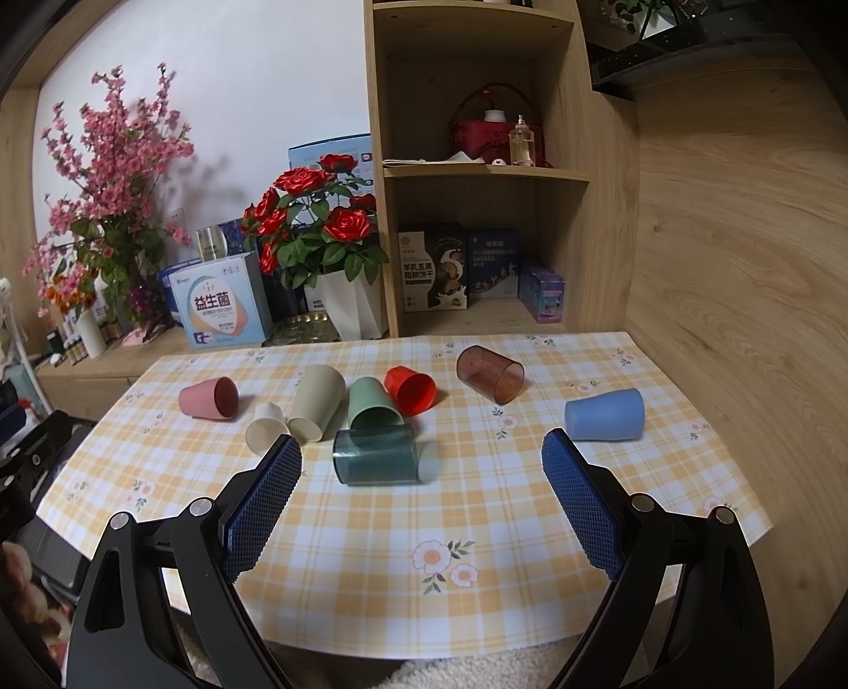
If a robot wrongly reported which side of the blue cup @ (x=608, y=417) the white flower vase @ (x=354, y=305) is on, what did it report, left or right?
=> right
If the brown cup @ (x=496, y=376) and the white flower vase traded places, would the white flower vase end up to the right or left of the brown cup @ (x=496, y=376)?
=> right
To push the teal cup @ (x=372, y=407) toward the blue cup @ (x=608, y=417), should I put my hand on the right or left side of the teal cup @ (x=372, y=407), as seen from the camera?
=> left
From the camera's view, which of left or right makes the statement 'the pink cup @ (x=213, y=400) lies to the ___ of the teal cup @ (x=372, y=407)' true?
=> left
